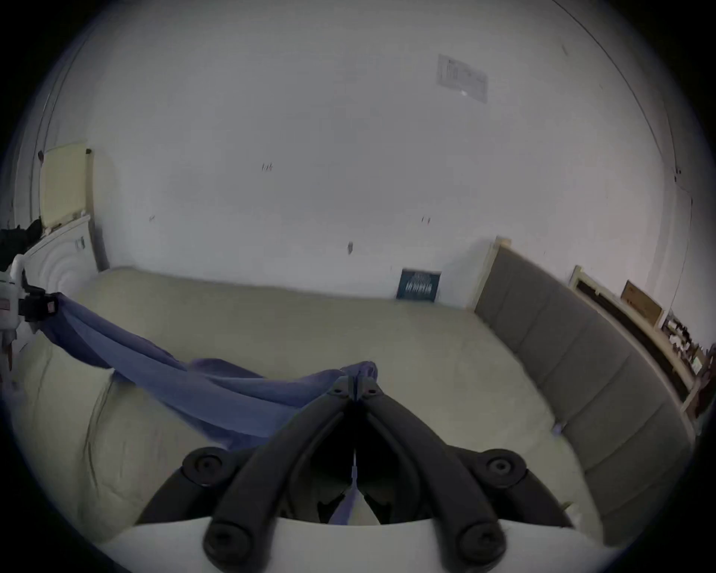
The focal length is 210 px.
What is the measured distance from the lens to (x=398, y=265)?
2.743 ft

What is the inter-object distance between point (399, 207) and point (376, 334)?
45.9 cm

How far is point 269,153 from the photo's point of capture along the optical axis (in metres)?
0.61

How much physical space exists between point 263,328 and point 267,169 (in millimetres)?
545

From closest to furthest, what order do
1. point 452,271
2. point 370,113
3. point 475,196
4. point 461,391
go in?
point 461,391 < point 370,113 < point 475,196 < point 452,271

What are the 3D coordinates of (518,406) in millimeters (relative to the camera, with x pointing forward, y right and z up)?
(342, 367, -271)

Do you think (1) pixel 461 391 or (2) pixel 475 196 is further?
(2) pixel 475 196

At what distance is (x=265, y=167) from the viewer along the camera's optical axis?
0.64 m

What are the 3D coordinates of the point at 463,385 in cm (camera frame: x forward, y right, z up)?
(42.1, 24.4, -22.8)

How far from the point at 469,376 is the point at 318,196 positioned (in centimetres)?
72.6

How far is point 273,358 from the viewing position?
1.503 feet

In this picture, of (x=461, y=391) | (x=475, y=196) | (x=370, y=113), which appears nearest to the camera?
(x=461, y=391)

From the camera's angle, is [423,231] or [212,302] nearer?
[212,302]

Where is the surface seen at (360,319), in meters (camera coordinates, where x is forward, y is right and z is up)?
(0.647, 0.008, -0.098)

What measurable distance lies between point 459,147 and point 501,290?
557 mm

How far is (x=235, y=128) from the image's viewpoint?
21.60 inches

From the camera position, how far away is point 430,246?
31.61 inches

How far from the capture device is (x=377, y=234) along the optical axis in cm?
77.5

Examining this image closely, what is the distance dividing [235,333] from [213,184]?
589mm

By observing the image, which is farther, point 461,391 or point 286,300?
point 286,300

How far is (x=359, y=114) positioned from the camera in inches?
22.28

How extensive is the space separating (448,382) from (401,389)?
11.7 cm

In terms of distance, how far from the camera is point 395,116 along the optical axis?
1.869ft
